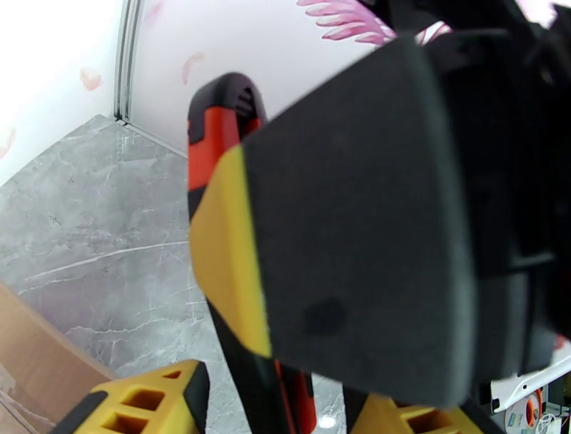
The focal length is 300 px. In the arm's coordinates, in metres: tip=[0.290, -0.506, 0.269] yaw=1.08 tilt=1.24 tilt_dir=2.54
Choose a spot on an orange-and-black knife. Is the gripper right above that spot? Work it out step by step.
Orange-and-black knife: at (227, 110)
Where the gripper would land: (286, 369)
Gap right in the image ~ -0.035 m
Gap up in the image ~ 0.062 m
Image right, in the arm's axes = (cos(yaw), sin(yaw)) = (cos(1.08), sin(1.08)) = (0.471, 0.882)
Image up, in the arm's axes = (-sin(yaw), cos(yaw)) = (-0.882, 0.471)
Move = gap right * image right + gap up * image up = -0.035 * (0.471, 0.882) + 0.062 * (-0.882, 0.471) = (-0.071, -0.002) m
New position = tip + move = (0.290, -0.506) + (-0.071, -0.002) = (0.219, -0.508) m
Distance to move = sqrt((-0.071)**2 + (-0.002)**2) = 0.071 m
Lined up (within 0.02 m)? 0.071 >= 0.02, so no
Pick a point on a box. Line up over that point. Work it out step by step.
Box: at (54, 377)
Where the gripper would land: (286, 369)
Gap right in the image ~ -0.114 m
Gap up in the image ~ -0.013 m
Image right, in the arm's axes = (cos(yaw), sin(yaw)) = (cos(1.08), sin(1.08)) = (0.471, 0.882)
Image up, in the arm's axes = (-sin(yaw), cos(yaw)) = (-0.882, 0.471)
Move = gap right * image right + gap up * image up = -0.114 * (0.471, 0.882) + (-0.013) * (-0.882, 0.471) = (-0.042, -0.107) m
New position = tip + move = (0.290, -0.506) + (-0.042, -0.107) = (0.248, -0.613) m
Distance to move = sqrt((-0.042)**2 + (-0.107)**2) = 0.115 m
Lined up before moving (within 0.02 m)? 0.115 >= 0.02, so no
